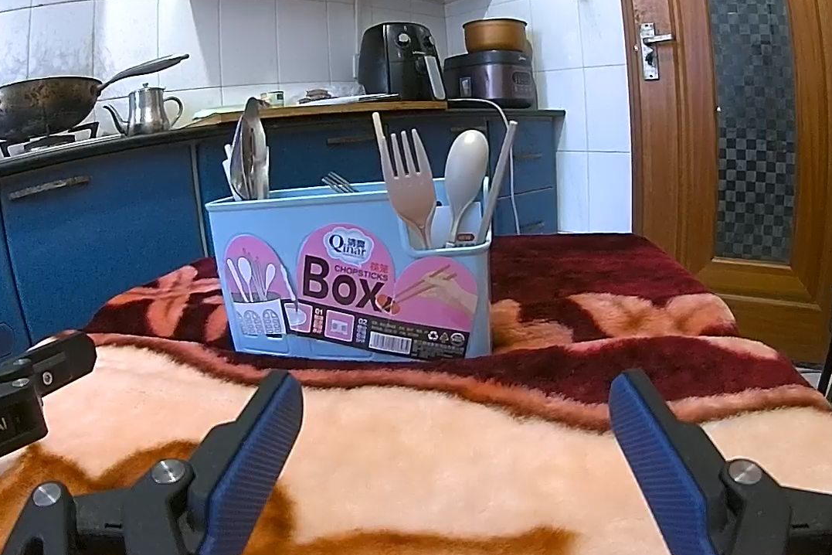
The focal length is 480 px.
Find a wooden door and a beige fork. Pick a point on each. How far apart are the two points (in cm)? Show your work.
Wooden door: pixel (738, 54), depth ≈ 111.2 cm
Beige fork: pixel (410, 185), depth ≈ 26.0 cm
Difference in the image plane ≈ 100.6 cm
Depth difference = 111.2 − 26.0 = 85.2 cm
Total distance = √(difference in the image plane² + depth difference²) = √(100.6² + 85.2²) = 131.8 cm
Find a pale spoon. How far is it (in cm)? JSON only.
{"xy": [464, 178], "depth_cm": 31.5}
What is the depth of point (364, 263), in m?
0.28
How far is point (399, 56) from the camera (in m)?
1.31
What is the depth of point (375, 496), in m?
0.17
